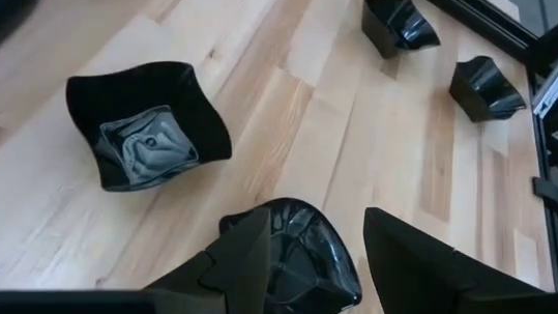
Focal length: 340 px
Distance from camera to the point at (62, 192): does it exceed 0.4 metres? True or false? False.
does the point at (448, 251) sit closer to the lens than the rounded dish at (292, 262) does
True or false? True.
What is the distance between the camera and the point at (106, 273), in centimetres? Close to 20.6 centimetres.
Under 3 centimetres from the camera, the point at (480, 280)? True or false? False.
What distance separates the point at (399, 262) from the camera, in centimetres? 7.9 centimetres from the camera.
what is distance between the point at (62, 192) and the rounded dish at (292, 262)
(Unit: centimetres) Just about 15.7 centimetres.
